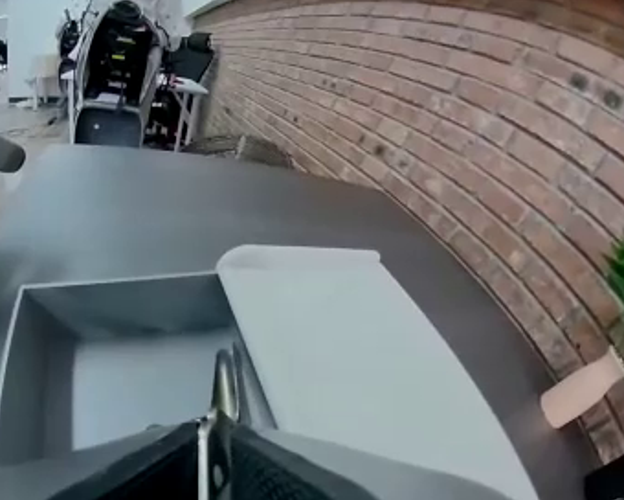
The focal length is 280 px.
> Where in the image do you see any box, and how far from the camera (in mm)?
(32, 379), 84mm
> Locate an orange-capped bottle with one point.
There isn't an orange-capped bottle in this view.
